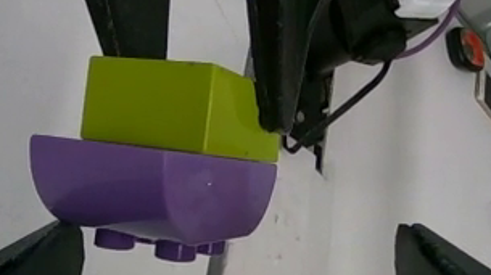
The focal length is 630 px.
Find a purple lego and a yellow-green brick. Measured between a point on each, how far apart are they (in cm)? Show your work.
Purple lego: pixel (140, 193), depth ≈ 11.8 cm
Yellow-green brick: pixel (161, 105), depth ≈ 13.1 cm
Gap in the image plane ≈ 1.8 cm
Depth gap = 13.1 - 11.8 = 1.3 cm
Total distance = √(gap in the image plane² + depth gap²) = √(1.8² + 1.3²) = 2.2 cm
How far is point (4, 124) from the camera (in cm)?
38.8
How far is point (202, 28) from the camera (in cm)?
54.7
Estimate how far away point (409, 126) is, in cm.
79.6
